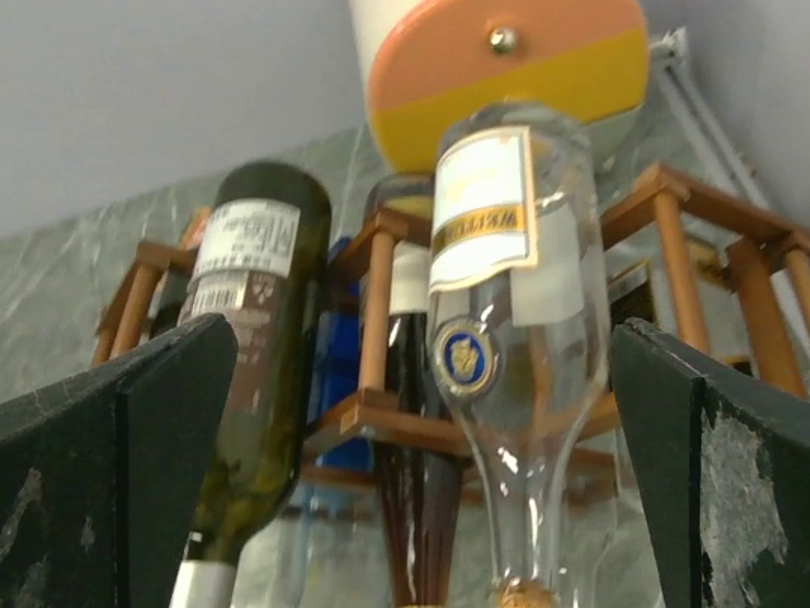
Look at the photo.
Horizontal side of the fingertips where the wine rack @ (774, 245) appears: right
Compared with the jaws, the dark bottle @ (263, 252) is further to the left in the image.
